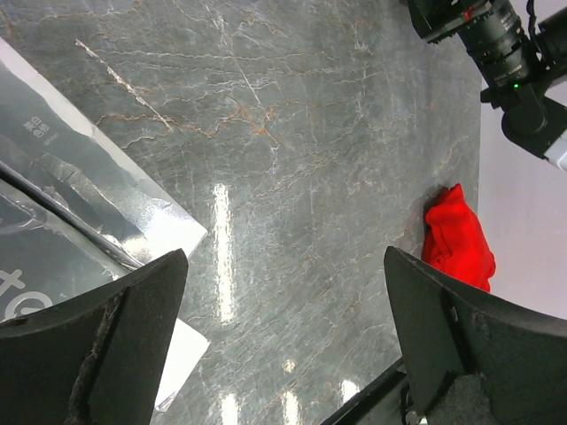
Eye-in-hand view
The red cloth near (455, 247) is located 0.439 m from the end effector's fingertips.
